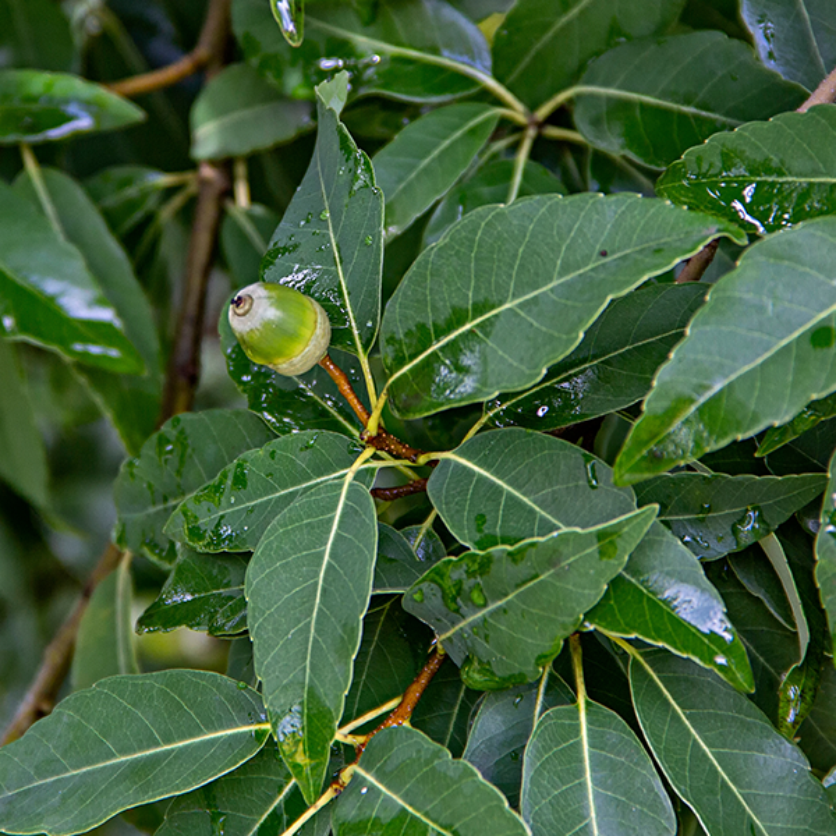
How far away does the surface at (672,684) sit from the point where this was shot? A rough figure will do.
About 9 in.
So how far away from us is the green leaf at (523,291) in this picture? A rough figure will do.
About 8 in.
How far into the scene is the acorn at (280,328), counting from the camera? A rough figure will do.
About 8 in.
